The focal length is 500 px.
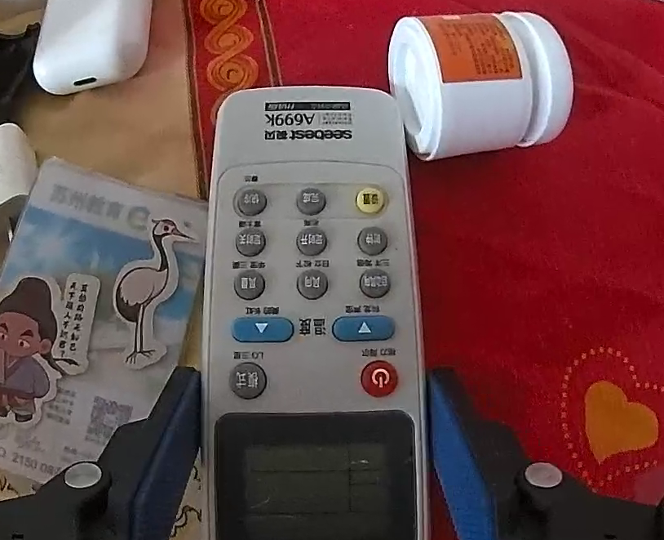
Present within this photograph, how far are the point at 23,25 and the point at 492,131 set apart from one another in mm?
188

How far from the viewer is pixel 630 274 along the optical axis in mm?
142

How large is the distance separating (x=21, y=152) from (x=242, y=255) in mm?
86

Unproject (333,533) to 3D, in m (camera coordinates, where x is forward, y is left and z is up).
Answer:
(0.098, -0.001, -0.057)

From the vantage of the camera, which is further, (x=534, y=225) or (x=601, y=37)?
(x=601, y=37)

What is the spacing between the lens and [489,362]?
13.3 centimetres

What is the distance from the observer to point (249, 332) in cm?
11.1

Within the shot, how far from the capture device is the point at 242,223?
4.63 inches

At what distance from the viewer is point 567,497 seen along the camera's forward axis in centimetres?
7.1

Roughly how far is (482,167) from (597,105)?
0.194 feet

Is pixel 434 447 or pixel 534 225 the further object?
pixel 534 225

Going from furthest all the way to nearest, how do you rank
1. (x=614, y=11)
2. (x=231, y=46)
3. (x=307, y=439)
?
1. (x=614, y=11)
2. (x=231, y=46)
3. (x=307, y=439)

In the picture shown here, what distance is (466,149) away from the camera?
132 mm

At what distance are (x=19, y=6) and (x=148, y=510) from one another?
20.2 cm

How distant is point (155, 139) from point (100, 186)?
2.5cm

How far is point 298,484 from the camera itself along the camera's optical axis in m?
0.10

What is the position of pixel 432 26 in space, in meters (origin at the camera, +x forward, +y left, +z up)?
(0.120, -0.027, 0.064)

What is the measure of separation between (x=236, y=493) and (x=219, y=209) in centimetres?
6.6

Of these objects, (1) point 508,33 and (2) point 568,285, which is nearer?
(1) point 508,33

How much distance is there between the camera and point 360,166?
4.86 inches

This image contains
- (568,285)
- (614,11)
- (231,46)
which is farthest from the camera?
(614,11)

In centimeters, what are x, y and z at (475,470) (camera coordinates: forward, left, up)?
(8.3, -2.6, -3.6)

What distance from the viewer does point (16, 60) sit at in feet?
0.51
